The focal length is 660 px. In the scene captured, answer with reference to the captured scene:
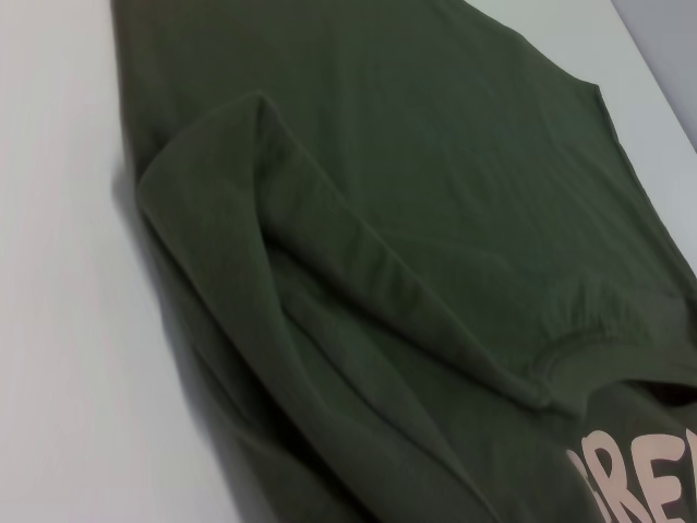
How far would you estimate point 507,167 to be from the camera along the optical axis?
439 millimetres

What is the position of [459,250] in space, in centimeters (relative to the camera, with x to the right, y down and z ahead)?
(5.7, -0.6, 34.0)

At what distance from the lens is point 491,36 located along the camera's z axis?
0.56 metres

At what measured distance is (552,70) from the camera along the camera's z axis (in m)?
0.63

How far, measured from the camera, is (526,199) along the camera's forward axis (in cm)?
43.2

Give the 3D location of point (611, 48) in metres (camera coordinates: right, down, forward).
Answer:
(0.335, -0.272, 0.863)

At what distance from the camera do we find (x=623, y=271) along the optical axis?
47.8cm

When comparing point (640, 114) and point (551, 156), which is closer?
point (551, 156)

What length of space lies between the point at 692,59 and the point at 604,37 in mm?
159

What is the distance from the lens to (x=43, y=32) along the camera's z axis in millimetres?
231

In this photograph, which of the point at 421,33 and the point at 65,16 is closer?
the point at 65,16

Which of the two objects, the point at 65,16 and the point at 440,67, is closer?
the point at 65,16

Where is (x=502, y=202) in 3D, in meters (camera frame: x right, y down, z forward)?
(0.093, -0.036, 0.405)

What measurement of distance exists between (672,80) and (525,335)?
0.77 meters

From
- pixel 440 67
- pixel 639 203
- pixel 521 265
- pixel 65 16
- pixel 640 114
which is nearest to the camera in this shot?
pixel 65 16

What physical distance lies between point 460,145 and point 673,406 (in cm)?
21.0

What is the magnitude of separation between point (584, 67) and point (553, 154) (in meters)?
0.26

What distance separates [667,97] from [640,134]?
26.7 cm

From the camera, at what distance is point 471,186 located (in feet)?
1.28

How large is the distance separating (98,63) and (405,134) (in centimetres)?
17.6

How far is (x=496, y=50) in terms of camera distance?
54.8 centimetres

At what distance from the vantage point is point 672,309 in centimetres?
50.6

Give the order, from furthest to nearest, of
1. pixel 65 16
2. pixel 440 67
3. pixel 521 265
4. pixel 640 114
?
pixel 640 114 > pixel 440 67 > pixel 521 265 > pixel 65 16
